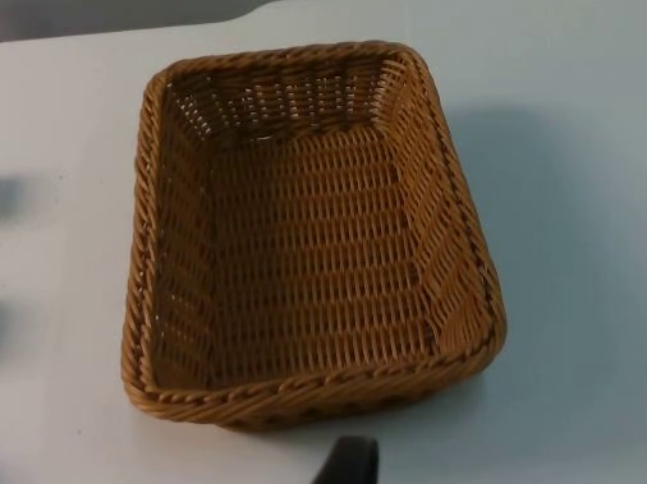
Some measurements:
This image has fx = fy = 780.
how wide would u say the basket at (313, 277) is
Reply in plain English.
The basket at (313, 277) is roughly 19.8 centimeters across.
What's the camera's distance to the basket at (313, 277)? Reply in plain English.
Seen from the camera, the basket at (313, 277) lies at a depth of 50.8 centimeters.
